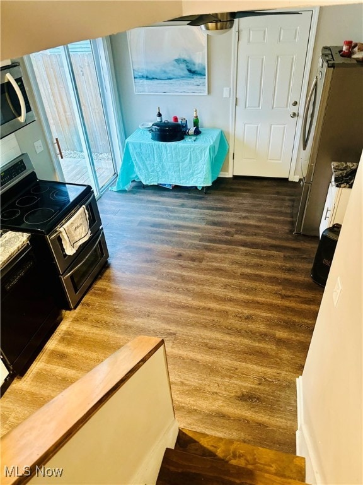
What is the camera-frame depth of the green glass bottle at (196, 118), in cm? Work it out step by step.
Opposite edges: (195, 108), (196, 128)
Actual size across the line of sight ≈ 26.4 cm
Size in the image = √((196 - 195)² + (128 - 108)²) = 20 px
Focal length ≈ 330 px
Depth = focal length · actual size / size in the image = 330 · 26.4 / 20 = 435.6 cm
